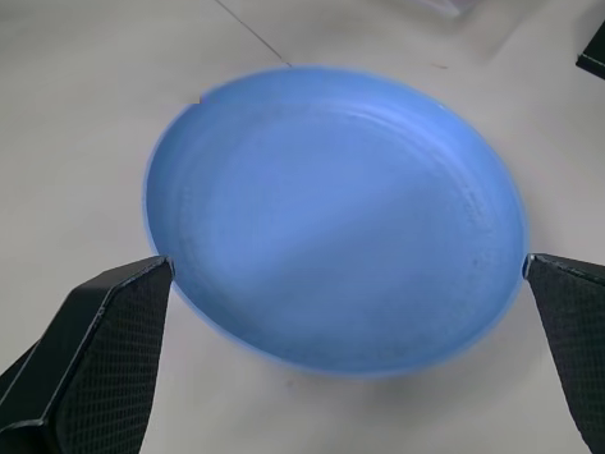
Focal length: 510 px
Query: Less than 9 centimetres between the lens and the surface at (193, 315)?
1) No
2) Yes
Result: 1
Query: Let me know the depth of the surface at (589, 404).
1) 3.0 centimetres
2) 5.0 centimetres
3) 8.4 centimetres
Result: 3
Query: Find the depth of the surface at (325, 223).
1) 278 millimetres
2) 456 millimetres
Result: 1
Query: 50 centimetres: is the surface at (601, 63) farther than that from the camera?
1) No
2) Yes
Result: 1
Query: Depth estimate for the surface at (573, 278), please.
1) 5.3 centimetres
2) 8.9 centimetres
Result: 2
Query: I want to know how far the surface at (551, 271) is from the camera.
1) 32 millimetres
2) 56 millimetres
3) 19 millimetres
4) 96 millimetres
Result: 4
